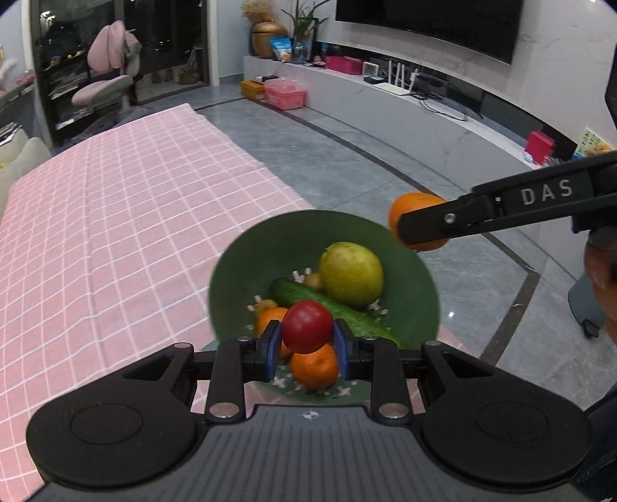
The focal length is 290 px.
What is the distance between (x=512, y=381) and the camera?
61mm

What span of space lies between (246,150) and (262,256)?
1.265 metres

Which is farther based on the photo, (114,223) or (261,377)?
(114,223)

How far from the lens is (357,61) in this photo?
5.251 ft

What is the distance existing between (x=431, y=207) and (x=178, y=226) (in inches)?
14.20

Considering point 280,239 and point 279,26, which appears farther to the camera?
point 279,26

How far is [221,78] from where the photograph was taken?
7.825 ft

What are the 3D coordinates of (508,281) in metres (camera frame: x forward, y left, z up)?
(0.896, -0.740, -0.087)

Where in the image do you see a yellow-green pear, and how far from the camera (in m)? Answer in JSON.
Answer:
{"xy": [350, 273], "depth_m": 0.262}

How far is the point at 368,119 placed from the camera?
156.3 centimetres

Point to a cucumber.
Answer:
(331, 307)

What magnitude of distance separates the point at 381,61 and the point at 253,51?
1.291 metres

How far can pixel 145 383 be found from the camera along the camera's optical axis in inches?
2.48

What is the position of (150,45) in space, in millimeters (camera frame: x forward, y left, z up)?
(2406, 1960, 2604)

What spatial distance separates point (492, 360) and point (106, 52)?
267.1 centimetres

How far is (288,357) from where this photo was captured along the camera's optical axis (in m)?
0.258

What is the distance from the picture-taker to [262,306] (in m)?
0.277

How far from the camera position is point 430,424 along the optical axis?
0.052m

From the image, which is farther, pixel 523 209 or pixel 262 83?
pixel 262 83

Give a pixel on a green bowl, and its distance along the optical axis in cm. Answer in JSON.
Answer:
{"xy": [269, 246], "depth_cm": 29.4}

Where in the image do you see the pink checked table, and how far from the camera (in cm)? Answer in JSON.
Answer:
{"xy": [115, 216], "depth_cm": 39.6}

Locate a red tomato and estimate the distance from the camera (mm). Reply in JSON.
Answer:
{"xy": [307, 326], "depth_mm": 138}
